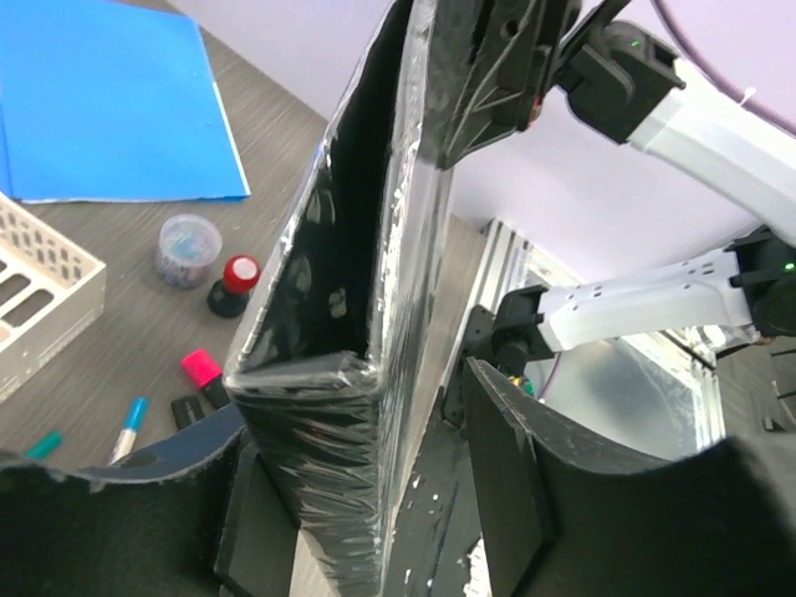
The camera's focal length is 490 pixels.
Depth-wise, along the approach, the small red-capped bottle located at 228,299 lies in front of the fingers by 9.7 in.
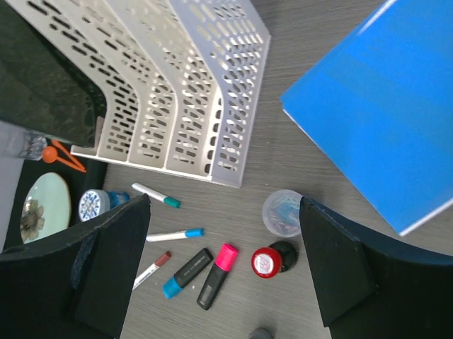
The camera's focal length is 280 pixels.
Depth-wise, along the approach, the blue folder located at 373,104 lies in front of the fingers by 8.3 in.
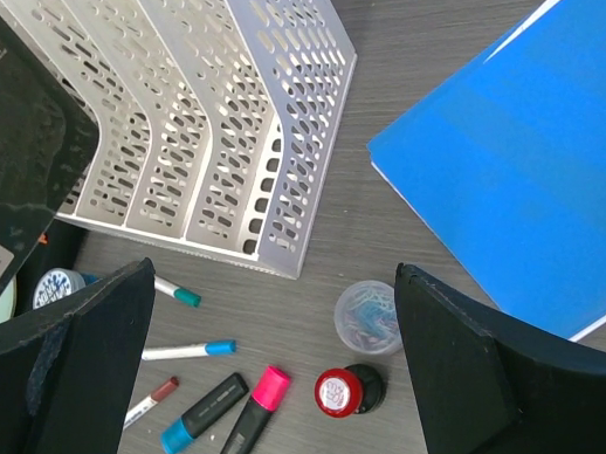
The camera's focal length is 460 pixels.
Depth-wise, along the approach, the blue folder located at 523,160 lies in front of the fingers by 8.2 in.
